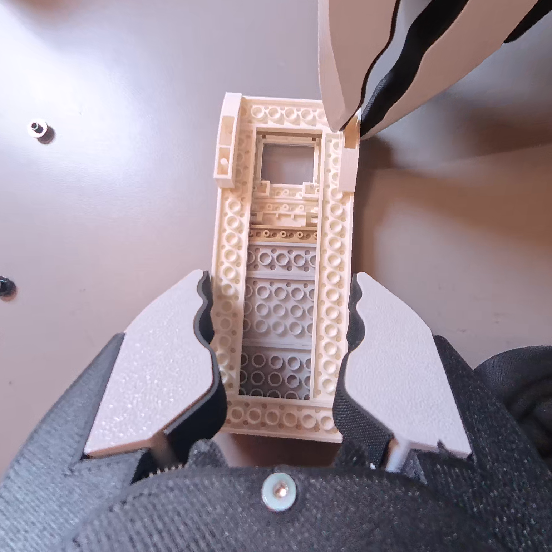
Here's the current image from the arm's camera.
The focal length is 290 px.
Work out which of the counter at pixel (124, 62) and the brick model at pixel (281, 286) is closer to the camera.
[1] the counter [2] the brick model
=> 2
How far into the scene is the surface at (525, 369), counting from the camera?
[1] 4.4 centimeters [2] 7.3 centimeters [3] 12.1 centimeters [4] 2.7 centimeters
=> 3
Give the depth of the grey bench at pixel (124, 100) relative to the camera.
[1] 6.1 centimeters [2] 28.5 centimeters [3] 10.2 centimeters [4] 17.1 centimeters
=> 4
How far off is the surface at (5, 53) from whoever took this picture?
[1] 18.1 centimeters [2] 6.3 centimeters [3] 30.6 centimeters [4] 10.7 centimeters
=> 1
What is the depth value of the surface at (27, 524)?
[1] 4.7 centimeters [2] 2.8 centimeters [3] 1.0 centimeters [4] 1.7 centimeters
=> 1
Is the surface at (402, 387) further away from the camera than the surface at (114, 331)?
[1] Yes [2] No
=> 2
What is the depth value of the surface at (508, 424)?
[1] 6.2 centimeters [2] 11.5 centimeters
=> 1
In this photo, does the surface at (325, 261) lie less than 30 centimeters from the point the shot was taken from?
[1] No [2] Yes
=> 2
